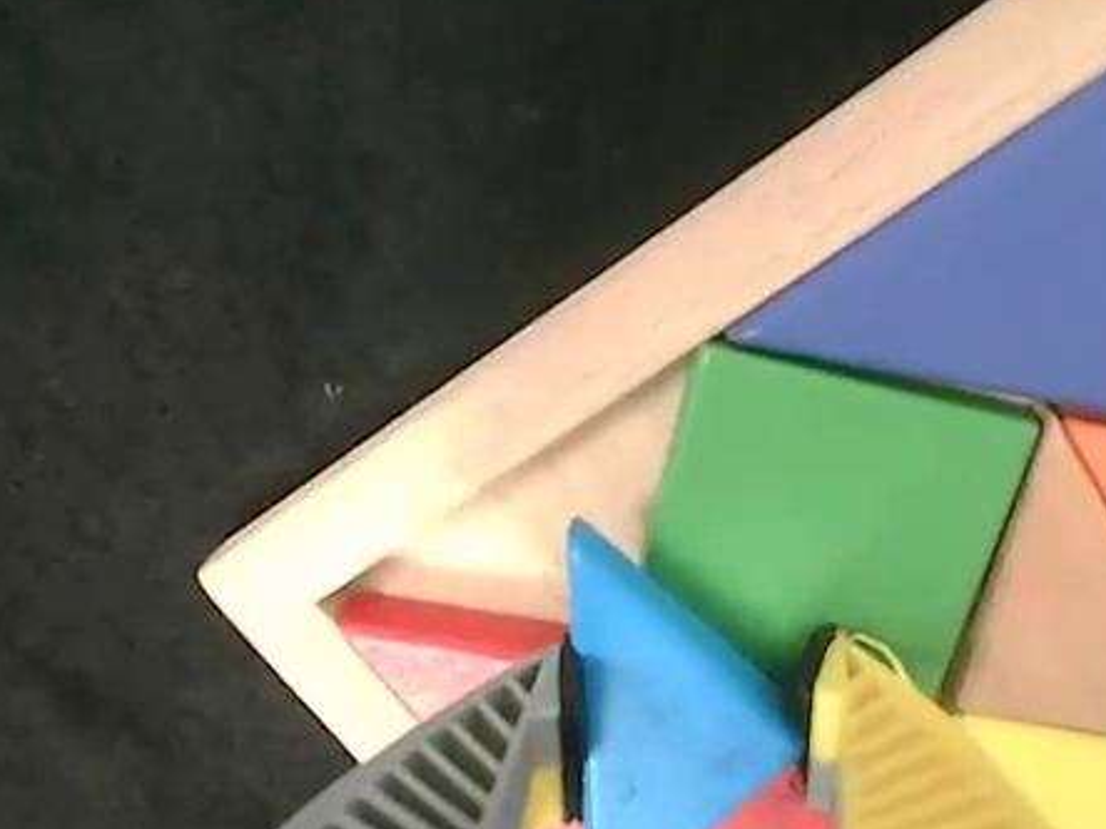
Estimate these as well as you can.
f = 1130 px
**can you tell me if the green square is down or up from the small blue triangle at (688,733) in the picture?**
Up

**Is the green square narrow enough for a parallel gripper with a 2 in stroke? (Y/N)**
Y

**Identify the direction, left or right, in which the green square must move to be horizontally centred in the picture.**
Left

